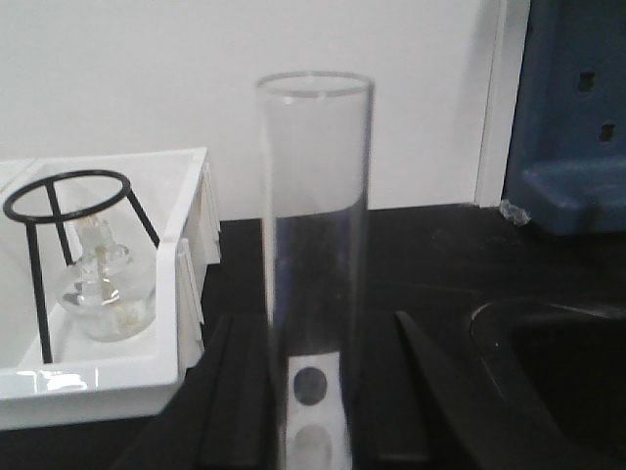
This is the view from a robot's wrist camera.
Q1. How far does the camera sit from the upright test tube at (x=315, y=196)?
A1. Roughly 8.5cm

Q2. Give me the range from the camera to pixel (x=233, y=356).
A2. Roughly 9.3cm

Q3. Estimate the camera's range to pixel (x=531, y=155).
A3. Roughly 52.6cm

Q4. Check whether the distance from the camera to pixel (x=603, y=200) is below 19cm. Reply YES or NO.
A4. NO

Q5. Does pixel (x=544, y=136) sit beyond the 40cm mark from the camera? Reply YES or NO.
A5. YES

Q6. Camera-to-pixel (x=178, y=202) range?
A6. Roughly 36.0cm

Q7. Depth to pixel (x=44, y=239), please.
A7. Roughly 41.7cm

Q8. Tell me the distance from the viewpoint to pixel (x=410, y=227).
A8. Roughly 54.3cm

